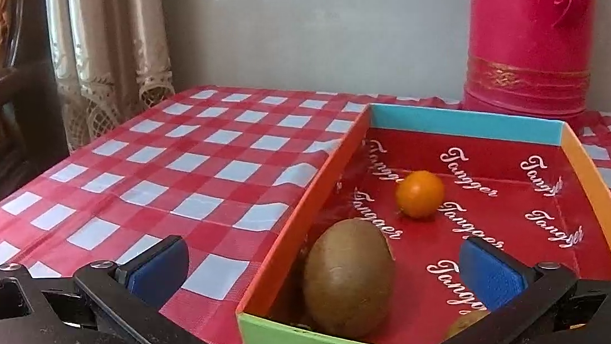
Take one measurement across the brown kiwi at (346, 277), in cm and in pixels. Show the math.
Actual span ≈ 4.1 cm
Endpoints: (303, 270), (393, 285)
Apparent span = √((393 − 303)² + (285 − 270)²) = 91 px
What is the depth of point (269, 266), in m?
0.160
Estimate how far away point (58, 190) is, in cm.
32.4
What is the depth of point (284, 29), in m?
0.600
